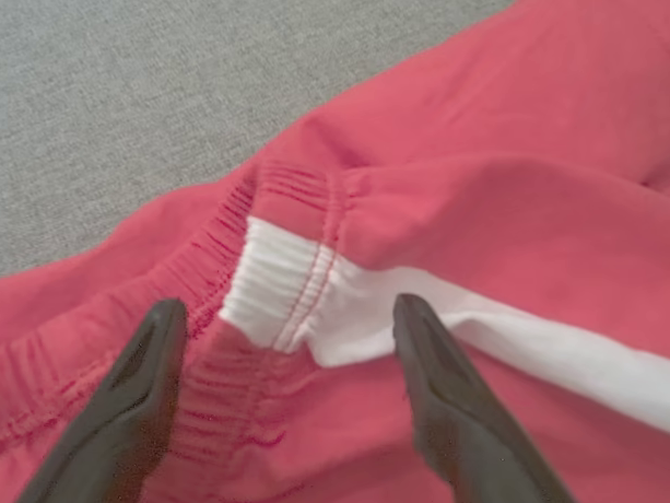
- Depth estimate for the spot at (426, 177), please. Answer in a sentence.
- I'd estimate 0.110 m.
- Where along the depth axis is the red shorts seen at (517, 211), counting from the camera? Tell me briefly.
- 0.118 m, roughly.
- distance from camera to the spot at (313, 196)? Answer in a sentence.
- It's roughly 0.104 m from the lens.
- What's the camera depth reading for the spot at (190, 32)? Tell me briefly.
- Approximately 0.196 m.
- What depth does the camera see the spot at (314, 31) at? Tell me briefly.
- About 0.201 m from the camera.
